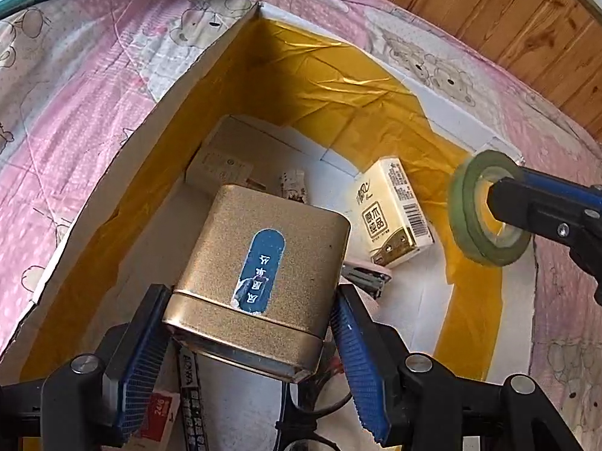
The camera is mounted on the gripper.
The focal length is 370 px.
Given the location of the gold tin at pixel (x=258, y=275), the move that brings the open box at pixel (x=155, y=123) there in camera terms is 1.9 inches right, 2.3 inches down and 2.5 inches back.
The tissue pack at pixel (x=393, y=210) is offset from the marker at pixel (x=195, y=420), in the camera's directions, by 5.4 inches right, 4.9 inches up and 2.5 inches forward.
